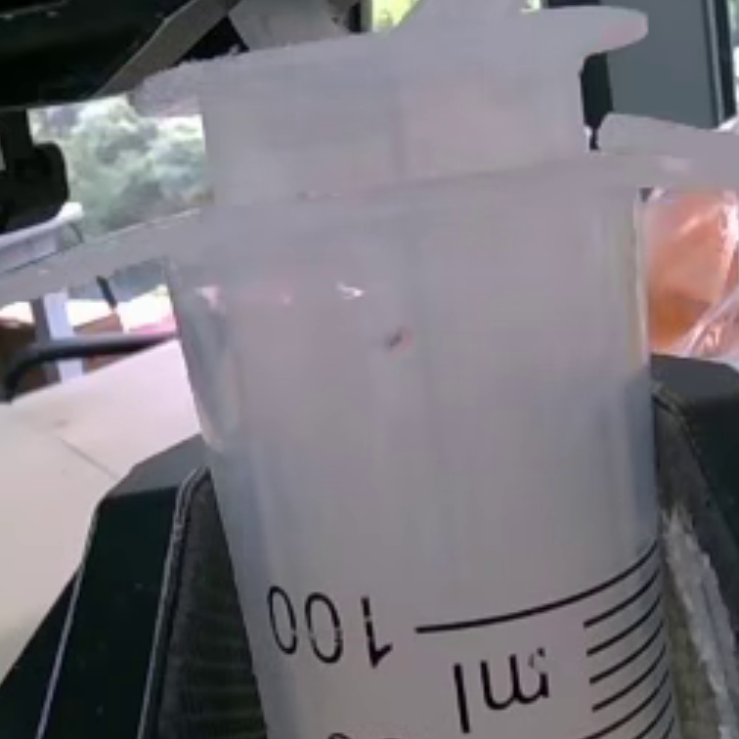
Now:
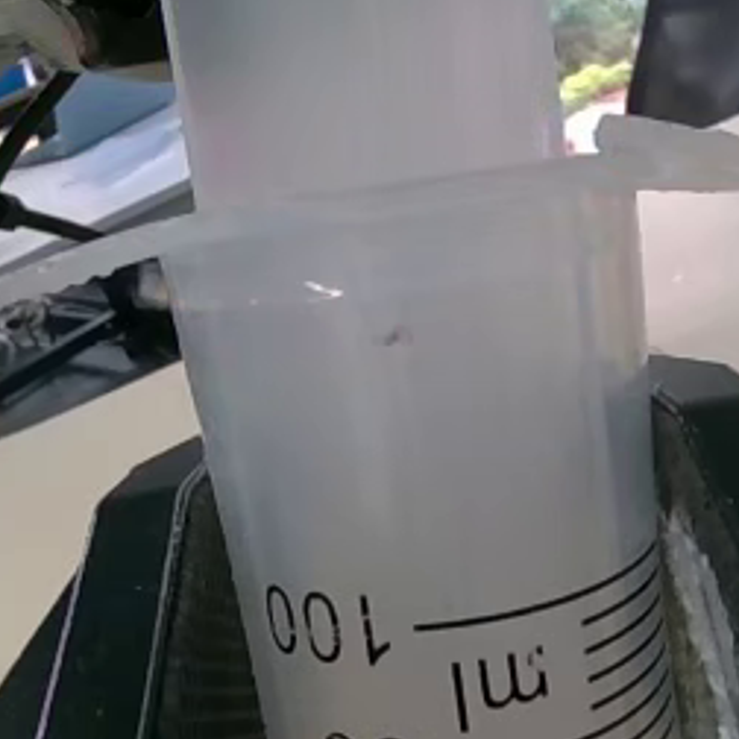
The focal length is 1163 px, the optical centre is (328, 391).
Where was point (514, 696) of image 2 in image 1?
moved
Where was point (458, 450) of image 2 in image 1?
moved
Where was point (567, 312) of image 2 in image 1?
moved
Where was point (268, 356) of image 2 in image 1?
moved
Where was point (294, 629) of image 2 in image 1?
moved
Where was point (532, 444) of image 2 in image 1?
moved
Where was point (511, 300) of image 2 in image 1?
moved
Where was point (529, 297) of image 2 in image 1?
moved
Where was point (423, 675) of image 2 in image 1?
moved
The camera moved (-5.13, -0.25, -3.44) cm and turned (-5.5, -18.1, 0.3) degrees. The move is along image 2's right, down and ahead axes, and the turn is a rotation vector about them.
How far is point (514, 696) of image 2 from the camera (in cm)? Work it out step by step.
In image 1: it moved, so can't triangulate
Depth by eye: about 7.6 cm
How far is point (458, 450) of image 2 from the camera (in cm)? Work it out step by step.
In image 1: it moved, so can't triangulate
Depth by eye: about 7.4 cm
